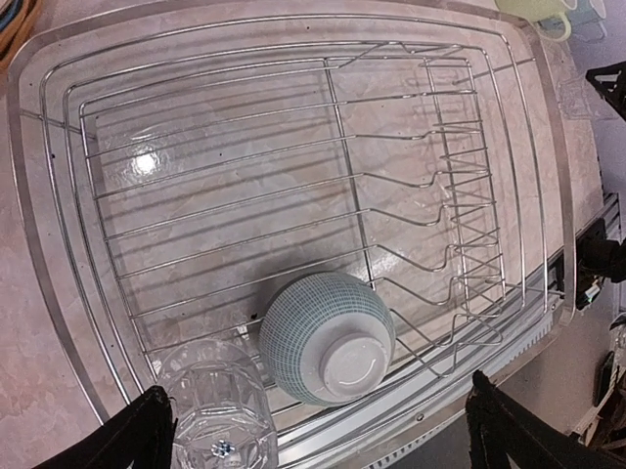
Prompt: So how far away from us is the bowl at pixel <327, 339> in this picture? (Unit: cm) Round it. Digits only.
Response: 23

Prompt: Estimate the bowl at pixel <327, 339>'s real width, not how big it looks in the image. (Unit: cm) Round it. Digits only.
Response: 9

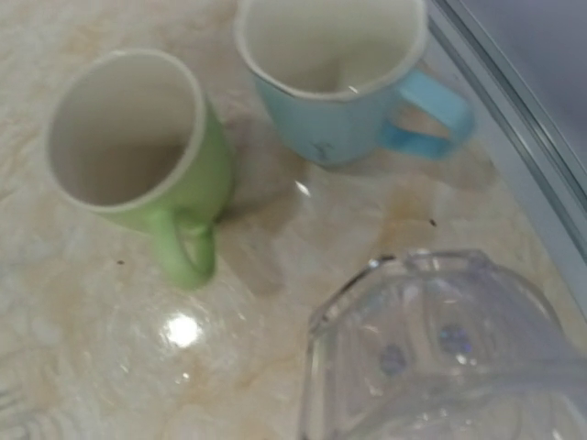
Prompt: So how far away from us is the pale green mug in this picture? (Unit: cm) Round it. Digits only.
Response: 27

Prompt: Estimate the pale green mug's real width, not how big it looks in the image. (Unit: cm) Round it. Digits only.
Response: 7

